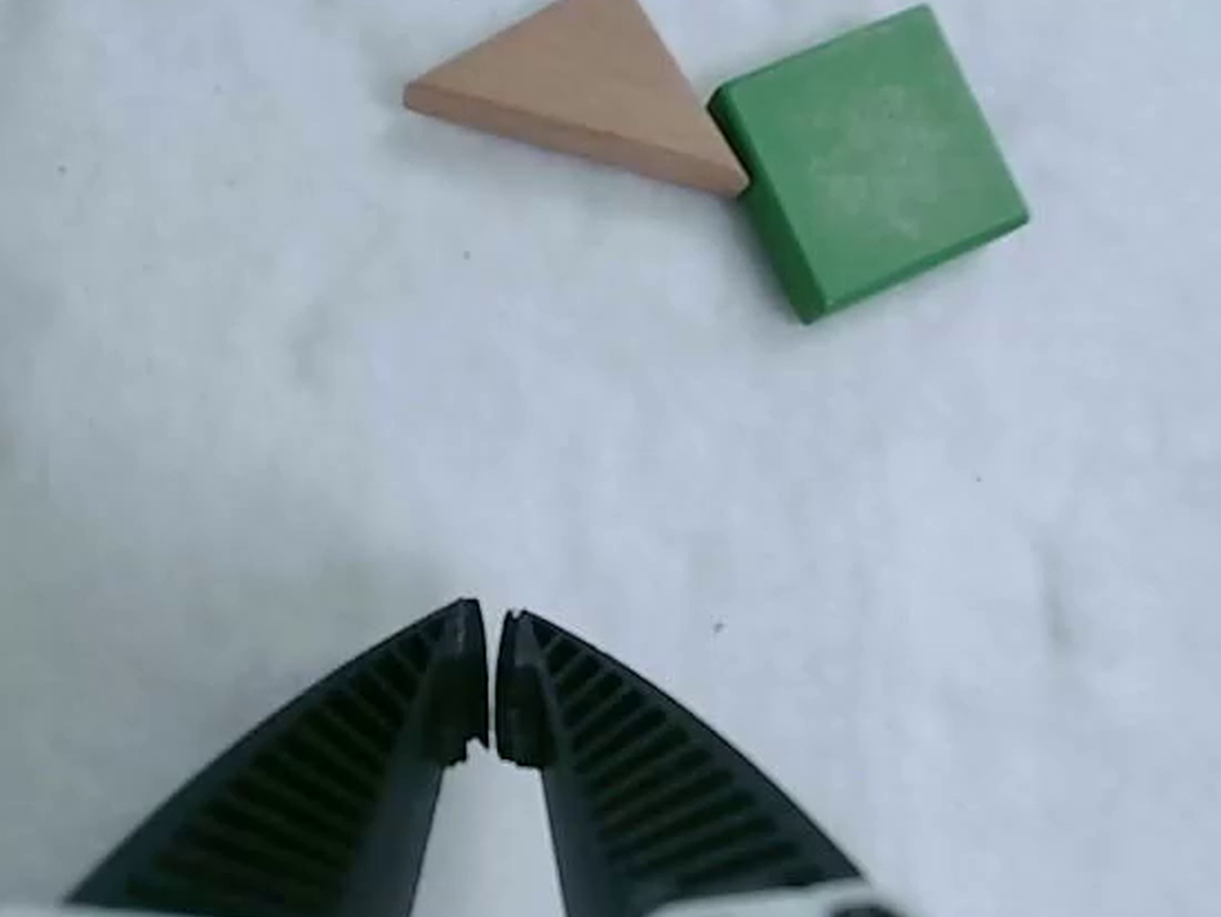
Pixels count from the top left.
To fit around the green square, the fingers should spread 3.5 cm.
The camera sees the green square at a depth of 14.0 cm.
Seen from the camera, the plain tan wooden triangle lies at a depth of 13.5 cm.
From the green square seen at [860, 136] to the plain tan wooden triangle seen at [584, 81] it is 3.9 cm.
